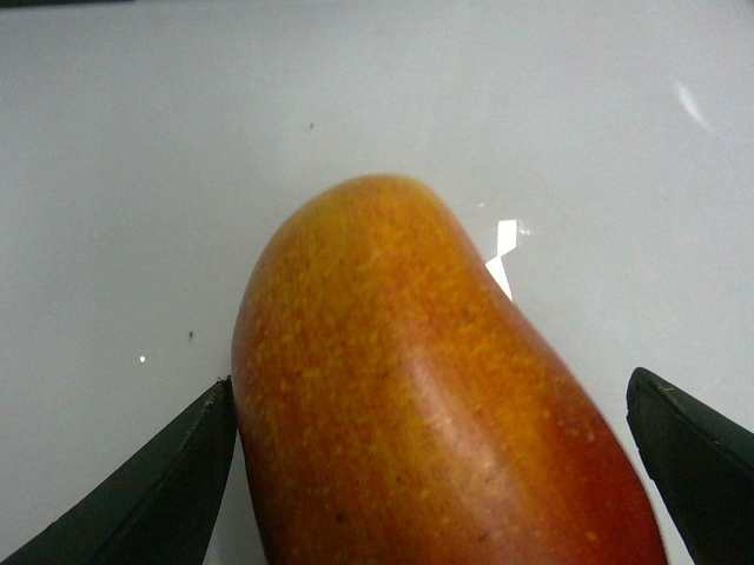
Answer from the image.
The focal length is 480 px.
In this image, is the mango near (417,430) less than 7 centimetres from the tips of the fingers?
Yes.

